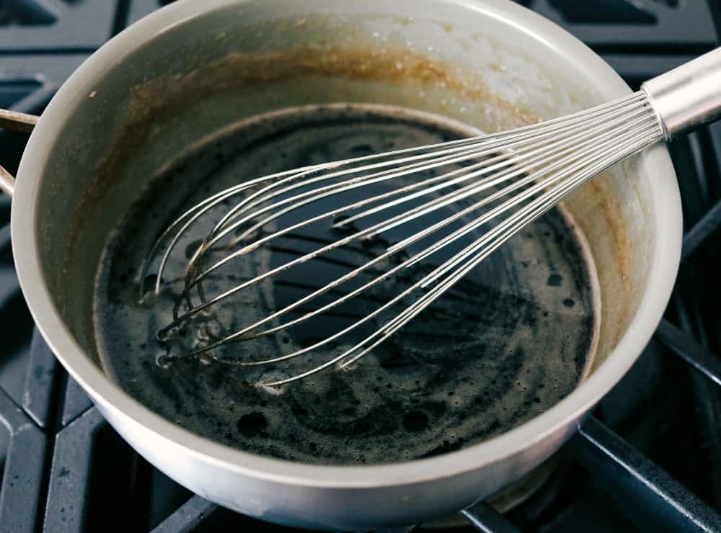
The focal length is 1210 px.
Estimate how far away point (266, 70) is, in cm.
41.7
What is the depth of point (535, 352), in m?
0.374
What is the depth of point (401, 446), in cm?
35.2
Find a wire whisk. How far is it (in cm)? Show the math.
Location: (403, 199)
Endpoints: (143, 293), (659, 124)
Size in pixels = √((659 - 143)² + (293 - 124)²) = 543 px
True size ≈ 16.0 cm
Depth = focal length · true size / size in pixels = 1210 · 16.0 / 543 = 35.7 cm
